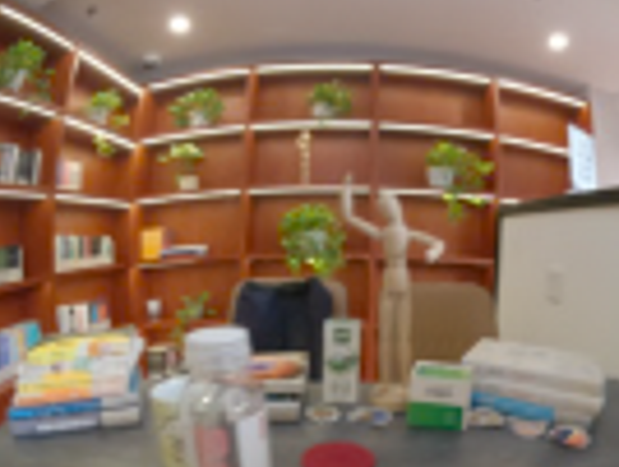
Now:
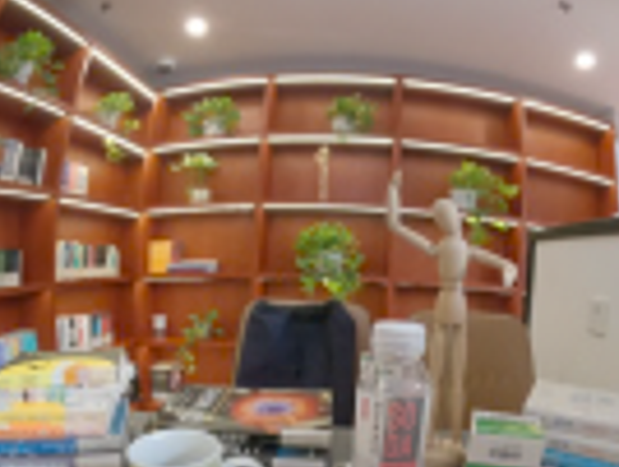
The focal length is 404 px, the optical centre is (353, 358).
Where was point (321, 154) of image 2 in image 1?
[302, 140]
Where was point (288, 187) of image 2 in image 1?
[272, 172]
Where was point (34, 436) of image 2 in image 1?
[65, 399]
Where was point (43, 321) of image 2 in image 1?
[45, 311]
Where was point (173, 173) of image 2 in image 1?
[161, 164]
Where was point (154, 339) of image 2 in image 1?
[149, 322]
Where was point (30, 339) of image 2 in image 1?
[33, 329]
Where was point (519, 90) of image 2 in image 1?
[494, 71]
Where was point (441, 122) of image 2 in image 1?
[417, 104]
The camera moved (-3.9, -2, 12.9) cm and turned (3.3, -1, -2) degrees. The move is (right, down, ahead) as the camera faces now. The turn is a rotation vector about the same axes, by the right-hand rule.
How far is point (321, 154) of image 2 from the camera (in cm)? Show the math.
Match in image 1: (302, 140)
Lens distortion: too large to triangulate
Estimated depth ≈ 227.8 cm
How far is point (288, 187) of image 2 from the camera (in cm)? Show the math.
Match in image 1: (272, 172)
Lens distortion: too large to triangulate
Estimated depth ≈ 239.9 cm
